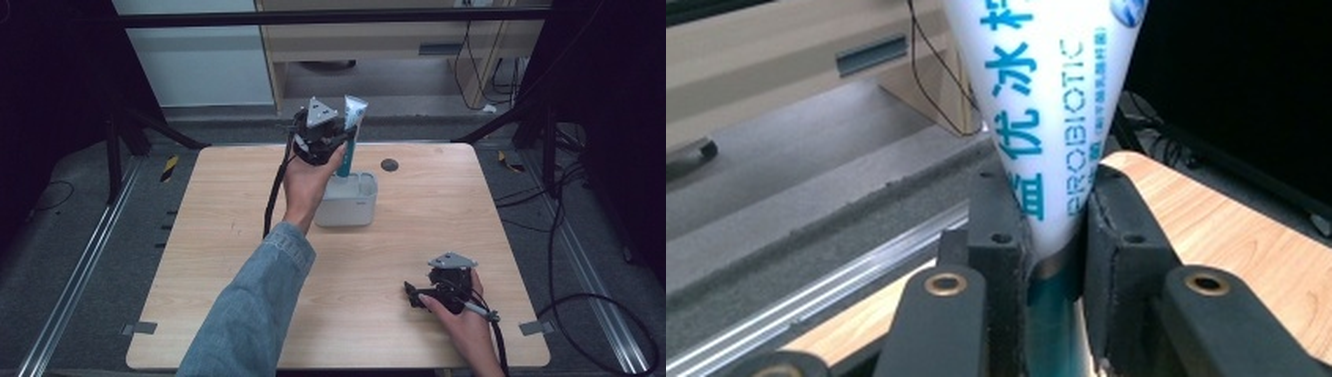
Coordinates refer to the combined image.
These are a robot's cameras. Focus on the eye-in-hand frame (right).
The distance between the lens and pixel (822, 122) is 70.6 inches.
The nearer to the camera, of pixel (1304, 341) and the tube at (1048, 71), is the tube at (1048, 71).
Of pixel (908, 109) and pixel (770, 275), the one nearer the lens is pixel (770, 275).
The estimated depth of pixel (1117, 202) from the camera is 3.5 inches.
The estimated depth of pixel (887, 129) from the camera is 68.6 inches.
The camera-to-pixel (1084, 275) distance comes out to 3.8 inches.
